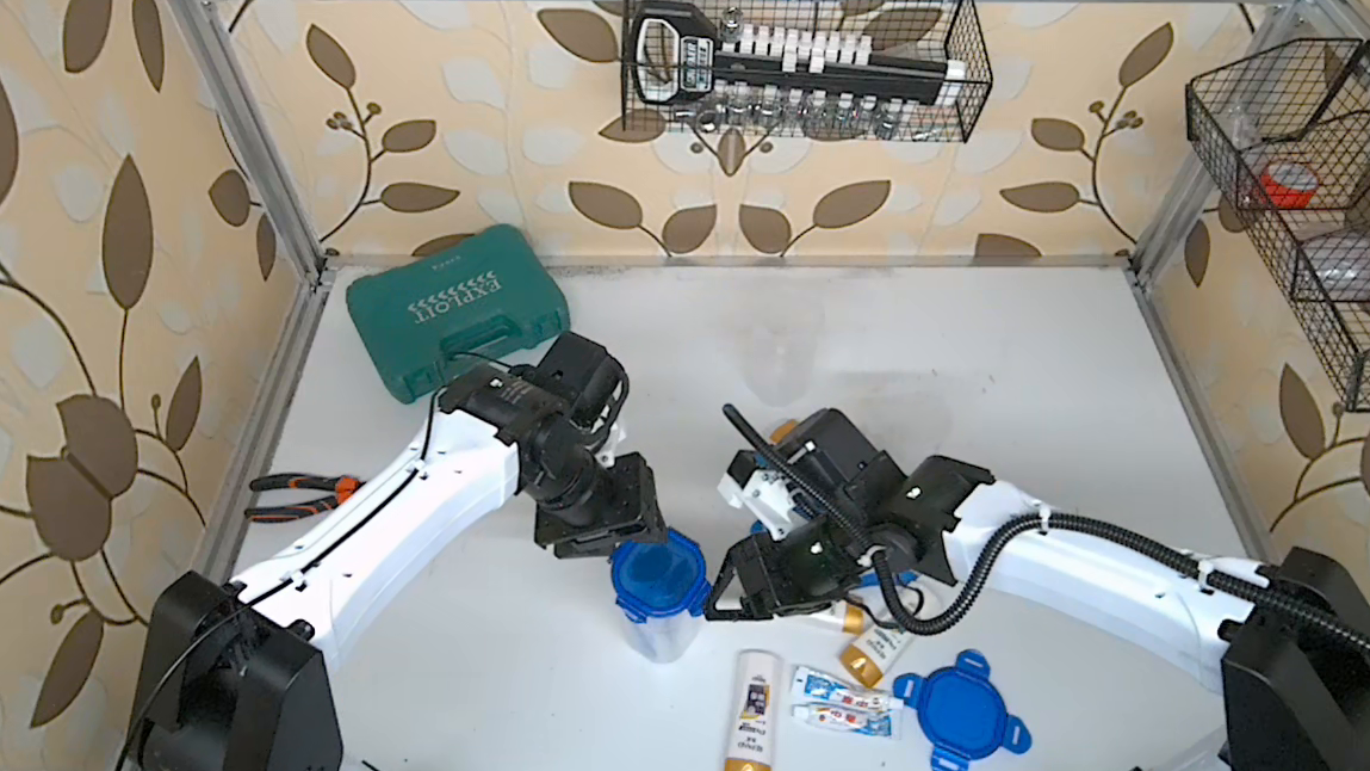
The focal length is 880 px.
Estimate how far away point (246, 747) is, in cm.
43.2
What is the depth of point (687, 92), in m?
0.897
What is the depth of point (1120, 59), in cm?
103.3
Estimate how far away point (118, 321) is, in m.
0.879
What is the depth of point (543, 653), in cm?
104.2
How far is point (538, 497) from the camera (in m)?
0.684
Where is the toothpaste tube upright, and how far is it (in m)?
(807, 682), 0.861 m
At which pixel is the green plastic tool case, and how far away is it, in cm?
(427, 320), 111.7 cm
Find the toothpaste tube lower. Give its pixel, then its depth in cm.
(873, 720), 84.1 cm
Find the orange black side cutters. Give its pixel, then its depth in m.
(341, 487), 0.997 m
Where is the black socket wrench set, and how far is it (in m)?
(683, 50), 0.851 m
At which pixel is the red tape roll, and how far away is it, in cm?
(1288, 184), 82.7 cm
